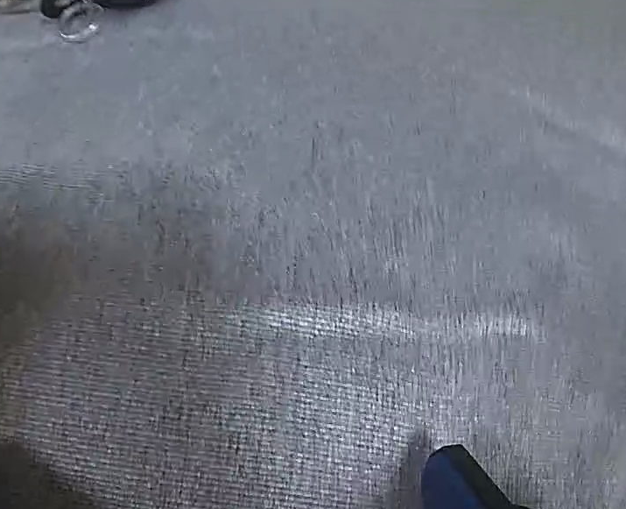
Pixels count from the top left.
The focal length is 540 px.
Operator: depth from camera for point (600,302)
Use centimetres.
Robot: Roughly 15.5 cm.
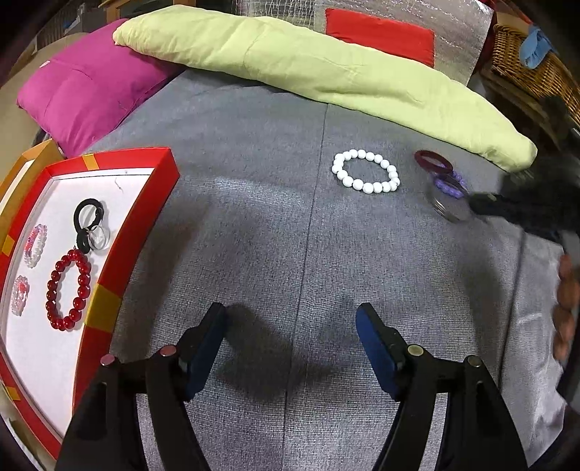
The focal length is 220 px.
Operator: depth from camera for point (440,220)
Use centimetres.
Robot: Roughly 17.2 cm.
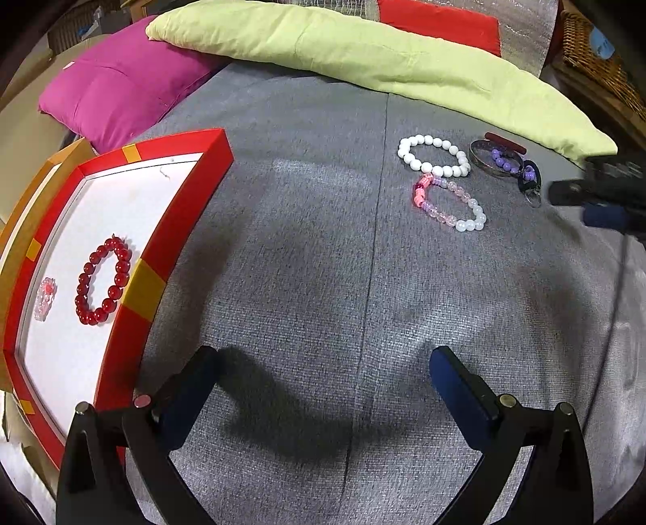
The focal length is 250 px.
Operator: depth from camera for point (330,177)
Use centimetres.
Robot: Roughly 16.8 cm.
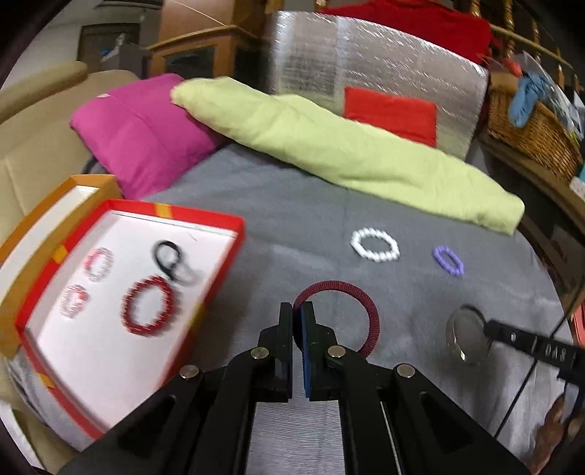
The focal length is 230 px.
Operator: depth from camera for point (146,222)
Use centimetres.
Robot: Roughly 27.1 cm.
